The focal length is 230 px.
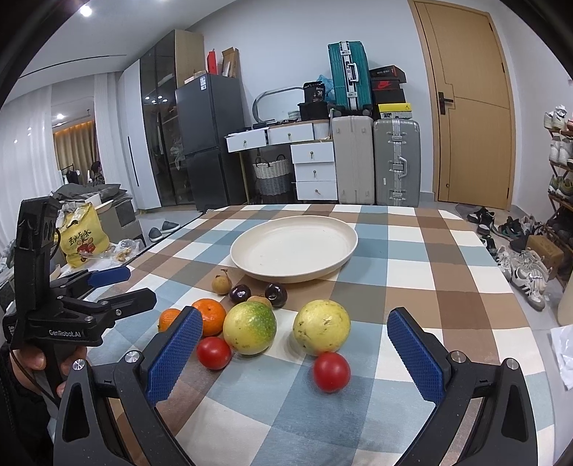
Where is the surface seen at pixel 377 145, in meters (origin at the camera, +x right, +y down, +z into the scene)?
(0.759, -0.748, 1.681)

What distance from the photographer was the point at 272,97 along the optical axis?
2.351m

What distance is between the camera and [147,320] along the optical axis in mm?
246

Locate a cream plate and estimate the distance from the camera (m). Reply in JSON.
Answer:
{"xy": [248, 250], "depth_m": 0.379}

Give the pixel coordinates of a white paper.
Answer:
(566, 347)

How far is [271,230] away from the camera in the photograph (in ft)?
1.459

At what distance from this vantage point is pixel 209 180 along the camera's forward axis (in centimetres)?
254.3

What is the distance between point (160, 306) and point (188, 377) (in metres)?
0.140

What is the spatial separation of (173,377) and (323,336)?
121mm

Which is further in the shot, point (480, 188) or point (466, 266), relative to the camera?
point (480, 188)

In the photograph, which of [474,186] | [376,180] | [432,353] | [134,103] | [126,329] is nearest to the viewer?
[432,353]

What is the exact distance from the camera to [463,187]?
207.9cm

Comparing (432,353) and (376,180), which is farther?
(376,180)

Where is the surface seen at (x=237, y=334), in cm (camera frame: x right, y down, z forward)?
(-4.2, 8.5, 17.3)

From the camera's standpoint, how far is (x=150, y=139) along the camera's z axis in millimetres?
2914

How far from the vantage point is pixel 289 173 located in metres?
2.271

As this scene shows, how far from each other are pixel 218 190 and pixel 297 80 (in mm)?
1590

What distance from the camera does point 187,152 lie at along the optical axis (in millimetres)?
2516

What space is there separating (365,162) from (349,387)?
75.37 inches
